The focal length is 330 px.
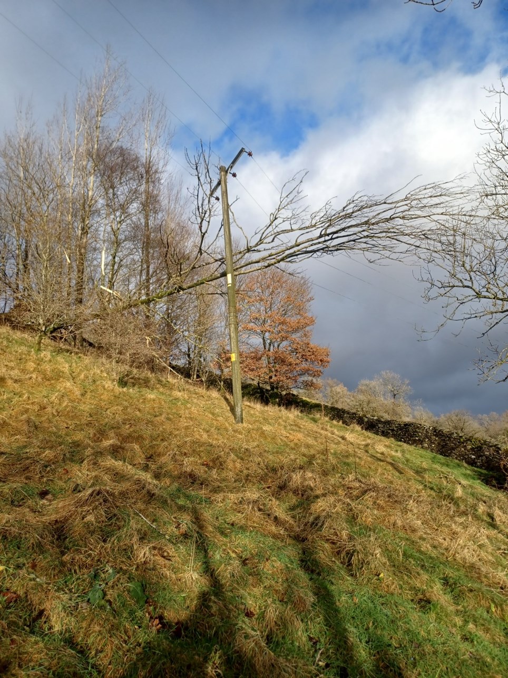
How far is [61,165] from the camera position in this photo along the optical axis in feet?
47.8

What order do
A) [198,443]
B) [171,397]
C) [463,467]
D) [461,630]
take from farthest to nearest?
1. [463,467]
2. [171,397]
3. [198,443]
4. [461,630]

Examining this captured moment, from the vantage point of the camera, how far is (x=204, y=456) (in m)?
5.24

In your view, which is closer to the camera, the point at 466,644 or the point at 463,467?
the point at 466,644

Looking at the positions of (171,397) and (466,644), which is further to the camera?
(171,397)

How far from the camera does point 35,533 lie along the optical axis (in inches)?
99.0

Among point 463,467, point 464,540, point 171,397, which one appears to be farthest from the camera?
point 463,467

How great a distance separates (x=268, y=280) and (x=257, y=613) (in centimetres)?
1959

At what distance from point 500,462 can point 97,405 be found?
460 inches

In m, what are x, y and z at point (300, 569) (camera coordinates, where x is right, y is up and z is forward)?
(0.40, -2.00, 2.86)

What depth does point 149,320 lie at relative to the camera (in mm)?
9703

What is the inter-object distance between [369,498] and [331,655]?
2523 millimetres

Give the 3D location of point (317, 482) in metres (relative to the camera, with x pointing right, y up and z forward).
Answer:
(0.92, -2.08, 4.78)

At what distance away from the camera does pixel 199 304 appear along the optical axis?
1382 cm

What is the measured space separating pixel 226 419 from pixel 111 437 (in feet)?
10.2

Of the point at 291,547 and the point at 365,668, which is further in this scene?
the point at 291,547

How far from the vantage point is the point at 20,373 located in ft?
21.8

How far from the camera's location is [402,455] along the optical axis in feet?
29.2

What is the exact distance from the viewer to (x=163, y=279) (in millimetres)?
11656

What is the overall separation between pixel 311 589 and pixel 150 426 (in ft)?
13.3

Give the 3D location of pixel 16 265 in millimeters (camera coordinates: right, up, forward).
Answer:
(-8137, 2529, 11281)

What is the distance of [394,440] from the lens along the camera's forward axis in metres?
11.7

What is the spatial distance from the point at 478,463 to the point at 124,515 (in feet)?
38.8
